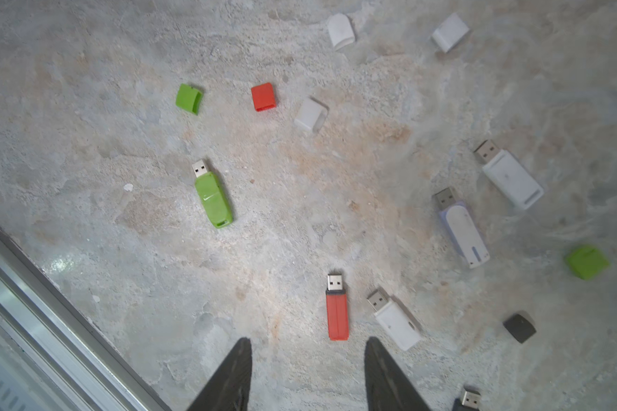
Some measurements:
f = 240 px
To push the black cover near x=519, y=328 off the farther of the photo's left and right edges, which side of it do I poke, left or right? right
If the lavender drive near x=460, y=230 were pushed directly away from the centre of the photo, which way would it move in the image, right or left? right
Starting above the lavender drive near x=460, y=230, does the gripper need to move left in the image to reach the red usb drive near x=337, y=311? yes
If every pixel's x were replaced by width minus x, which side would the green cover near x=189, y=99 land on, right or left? right
